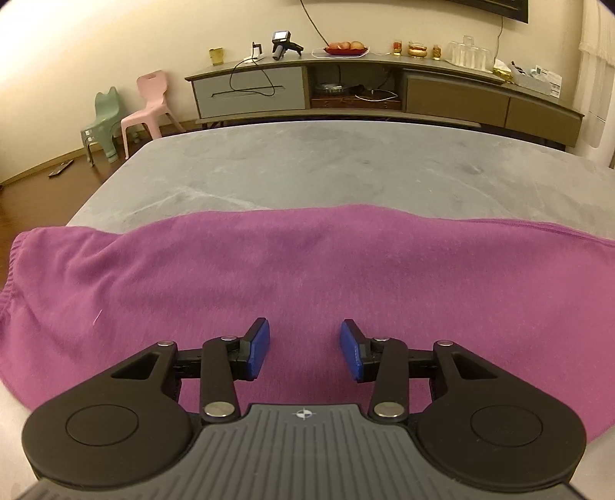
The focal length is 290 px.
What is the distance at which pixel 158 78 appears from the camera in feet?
5.043

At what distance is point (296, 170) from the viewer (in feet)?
1.113

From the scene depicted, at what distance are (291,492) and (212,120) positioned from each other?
173.3 centimetres

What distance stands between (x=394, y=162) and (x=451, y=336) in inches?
9.86

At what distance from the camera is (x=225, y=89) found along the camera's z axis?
132.2 cm

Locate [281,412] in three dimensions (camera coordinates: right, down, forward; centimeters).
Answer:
(-0.5, 3.6, 6.1)

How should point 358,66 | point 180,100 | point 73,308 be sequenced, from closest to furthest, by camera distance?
point 73,308 < point 358,66 < point 180,100

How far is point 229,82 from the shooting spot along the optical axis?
1295 millimetres

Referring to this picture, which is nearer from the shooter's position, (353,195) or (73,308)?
(73,308)

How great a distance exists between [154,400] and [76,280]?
0.724 feet

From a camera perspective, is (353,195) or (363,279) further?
(353,195)

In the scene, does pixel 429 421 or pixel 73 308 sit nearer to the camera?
pixel 429 421

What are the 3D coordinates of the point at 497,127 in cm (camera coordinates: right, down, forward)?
(106.3, -73.0, 120.1)

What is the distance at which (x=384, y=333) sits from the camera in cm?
16.5

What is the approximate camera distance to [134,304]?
18.4 centimetres

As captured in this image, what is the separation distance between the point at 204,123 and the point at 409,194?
157.1 centimetres

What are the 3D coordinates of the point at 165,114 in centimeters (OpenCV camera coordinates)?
(-100.7, -106.0, 173.3)

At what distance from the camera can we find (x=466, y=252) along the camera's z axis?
7.53 inches

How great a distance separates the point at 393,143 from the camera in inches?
15.05

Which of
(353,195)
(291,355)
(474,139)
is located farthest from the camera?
(474,139)

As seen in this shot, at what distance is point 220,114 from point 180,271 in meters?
1.541

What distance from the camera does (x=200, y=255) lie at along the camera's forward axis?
0.207 metres

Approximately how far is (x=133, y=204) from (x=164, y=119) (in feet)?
6.208
